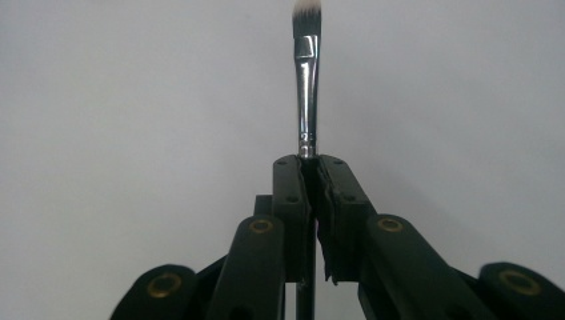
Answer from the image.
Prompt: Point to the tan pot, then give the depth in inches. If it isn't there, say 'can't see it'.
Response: can't see it

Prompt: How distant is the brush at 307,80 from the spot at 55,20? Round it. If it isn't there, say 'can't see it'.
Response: About 8 inches

